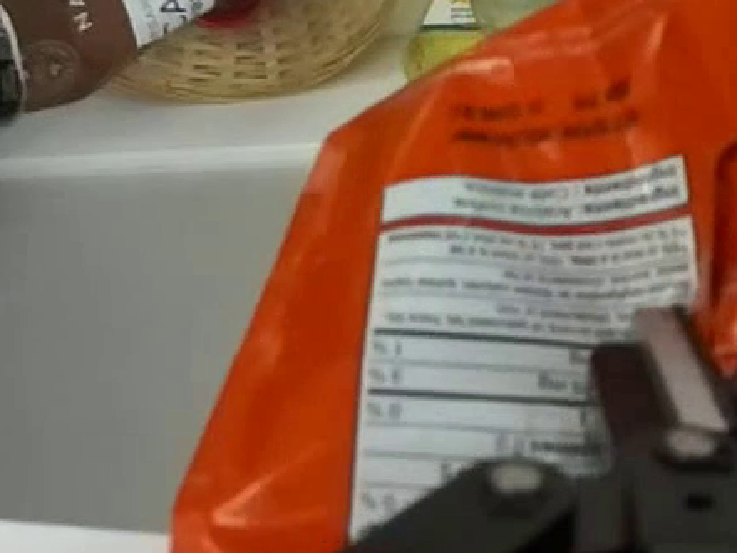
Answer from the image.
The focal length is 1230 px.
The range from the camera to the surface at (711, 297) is 15.5 centimeters.
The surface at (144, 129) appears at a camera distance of 72.8 centimeters.
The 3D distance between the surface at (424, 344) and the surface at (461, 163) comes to 2.9 centimeters.
